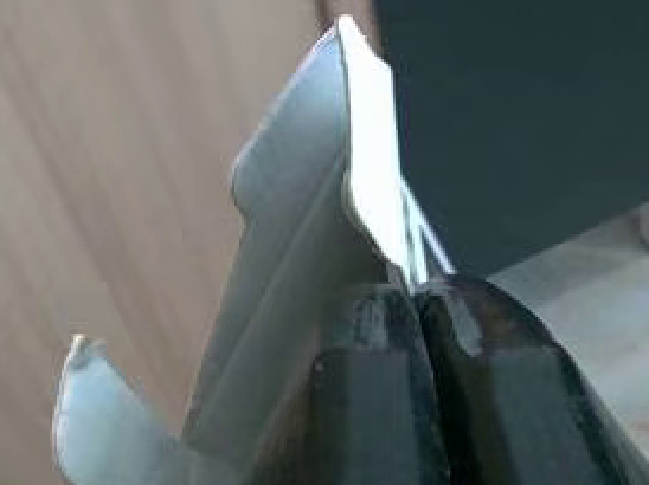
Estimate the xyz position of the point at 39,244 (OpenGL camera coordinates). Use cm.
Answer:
(-10.2, -0.1, -34.5)

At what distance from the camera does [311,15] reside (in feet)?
1.087

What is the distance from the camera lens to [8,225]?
33.4 cm

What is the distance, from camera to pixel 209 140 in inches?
13.69

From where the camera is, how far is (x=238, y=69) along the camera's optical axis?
33.3cm

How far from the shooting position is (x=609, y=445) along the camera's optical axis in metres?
0.067

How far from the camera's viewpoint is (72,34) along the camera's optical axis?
29.8cm

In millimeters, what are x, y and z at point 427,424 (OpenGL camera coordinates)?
(7, -13, -67)

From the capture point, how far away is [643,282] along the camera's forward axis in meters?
1.042

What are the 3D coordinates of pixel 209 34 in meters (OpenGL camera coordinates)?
(-0.038, 0.069, -0.319)

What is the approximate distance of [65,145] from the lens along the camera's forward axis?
1.059 ft

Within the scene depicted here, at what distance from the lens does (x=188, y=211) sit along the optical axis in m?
0.366

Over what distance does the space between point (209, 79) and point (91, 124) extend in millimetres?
43
